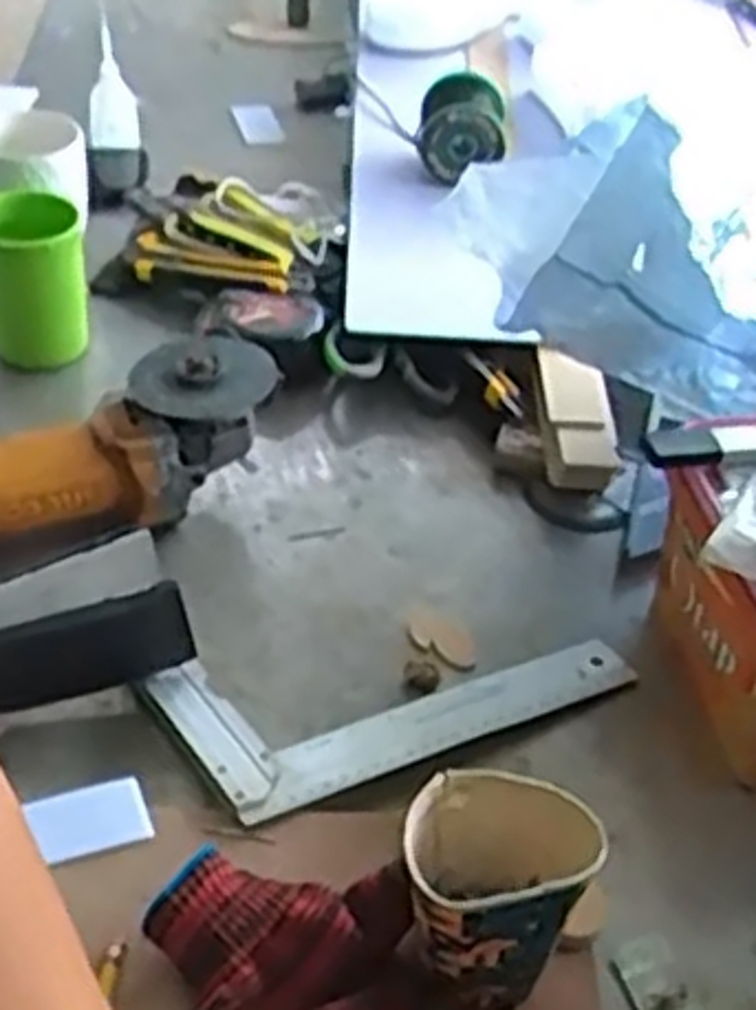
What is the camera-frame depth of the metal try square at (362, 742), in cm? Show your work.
Opposite edges: (149, 707), (636, 682)
Physical span parallel to the image plane ≈ 27.1 cm
Apparent span = √((636 - 149)² + (707 - 682)²) = 488 px
Focal length ≈ 1320 px
Distance from the camera = focal length × physical span / apparent span = 1320 × 27.1 / 488 = 73.3 cm
